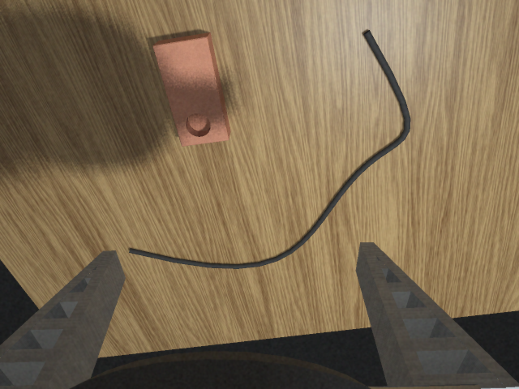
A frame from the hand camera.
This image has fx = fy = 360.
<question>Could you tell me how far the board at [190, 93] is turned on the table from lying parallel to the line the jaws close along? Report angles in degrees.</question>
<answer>84</answer>
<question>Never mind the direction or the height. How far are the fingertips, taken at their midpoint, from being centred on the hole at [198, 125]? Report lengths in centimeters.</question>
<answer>3.5</answer>
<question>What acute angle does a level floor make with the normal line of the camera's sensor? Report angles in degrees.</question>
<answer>57</answer>
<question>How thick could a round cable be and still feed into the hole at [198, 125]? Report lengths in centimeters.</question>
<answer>1.6</answer>
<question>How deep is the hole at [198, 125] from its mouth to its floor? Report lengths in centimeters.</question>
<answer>0.9</answer>
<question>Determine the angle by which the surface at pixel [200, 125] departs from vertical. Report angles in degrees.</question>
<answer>90</answer>
